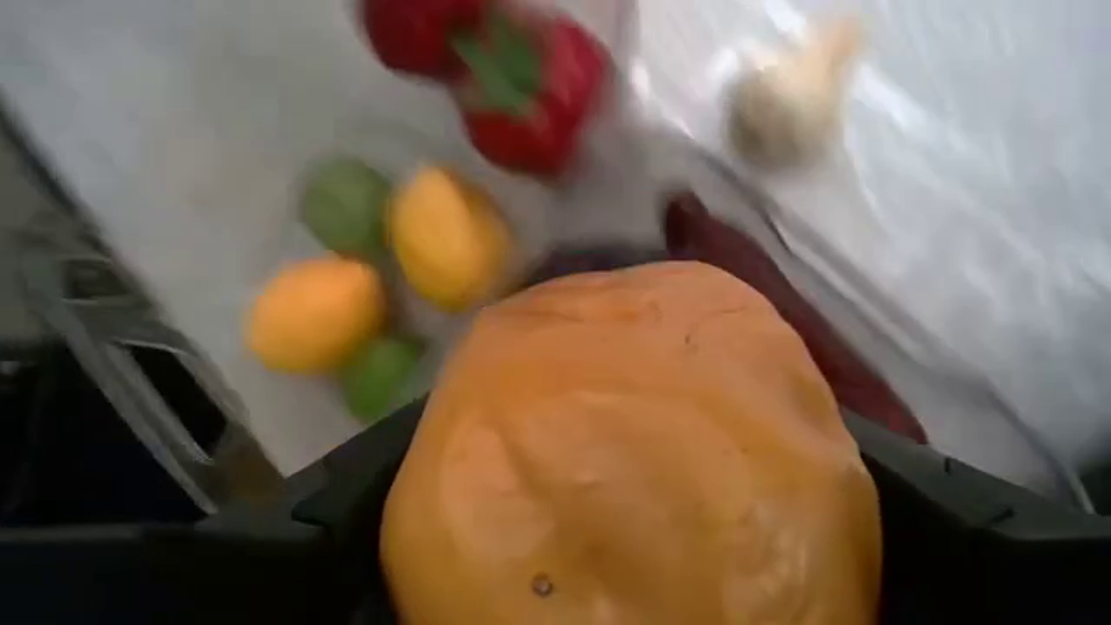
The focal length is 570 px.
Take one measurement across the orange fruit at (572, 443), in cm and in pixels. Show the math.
Real size ≈ 5.6 cm
Endpoints: (412, 443), (856, 443)
Size in the image = 856 − 412 = 444 px
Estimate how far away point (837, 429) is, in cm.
7.2
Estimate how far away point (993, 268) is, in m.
0.218
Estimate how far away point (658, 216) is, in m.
0.261
